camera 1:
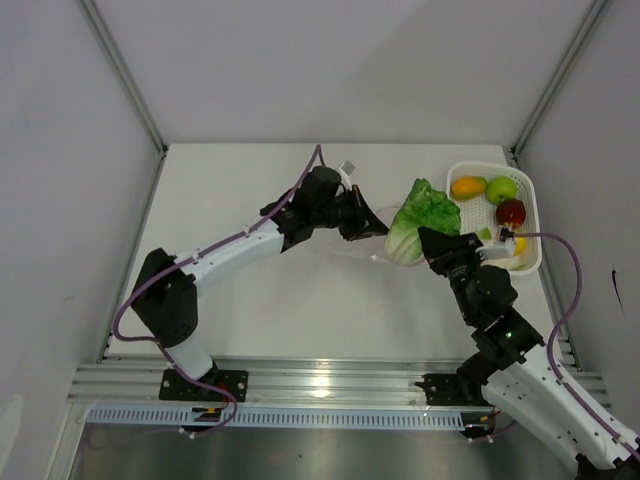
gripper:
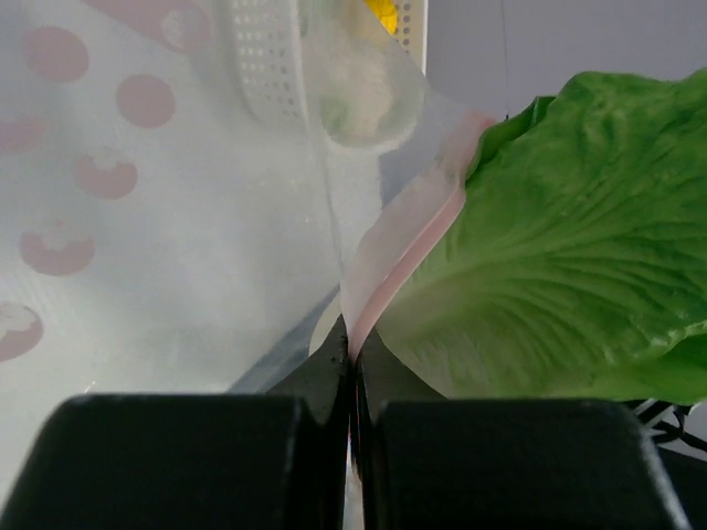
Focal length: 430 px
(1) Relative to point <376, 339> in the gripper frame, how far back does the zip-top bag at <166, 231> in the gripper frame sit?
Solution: 22.0 centimetres
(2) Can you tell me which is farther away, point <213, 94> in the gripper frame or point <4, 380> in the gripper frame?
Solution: point <213, 94> in the gripper frame
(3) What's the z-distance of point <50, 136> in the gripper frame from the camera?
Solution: 25.7 centimetres
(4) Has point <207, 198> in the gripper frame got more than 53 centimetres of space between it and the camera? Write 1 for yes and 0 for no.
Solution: 0
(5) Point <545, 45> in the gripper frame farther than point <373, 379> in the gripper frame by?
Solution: 41.3 centimetres
